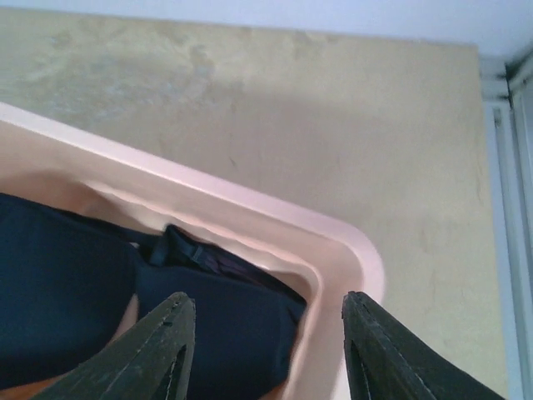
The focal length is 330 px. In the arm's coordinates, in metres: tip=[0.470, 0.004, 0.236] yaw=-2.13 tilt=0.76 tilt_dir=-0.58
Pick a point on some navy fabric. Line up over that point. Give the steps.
Navy fabric: at (72, 270)
Going straight down, the gripper lands at: (265, 304)
Gap right in the picture: about -0.154 m
Gap up in the picture: about 0.025 m
Picture right, in the arm's axes = (cos(yaw), sin(yaw)) = (cos(-2.13), sin(-2.13)) = (-0.531, -0.848)
Picture up, in the arm's axes = (-sin(yaw), cos(yaw)) = (0.848, -0.531)
Move = gap right * picture right + gap up * picture up = -0.154 * (-0.531, -0.848) + 0.025 * (0.848, -0.531) = (0.103, 0.117) m
New position = tip + move = (0.470, 0.004) + (0.103, 0.117) = (0.573, 0.121) m
Length of the move = sqrt(0.103^2 + 0.117^2) = 0.156 m
Lined up before the move (within 0.02 m)? 0.156 >= 0.02, so no
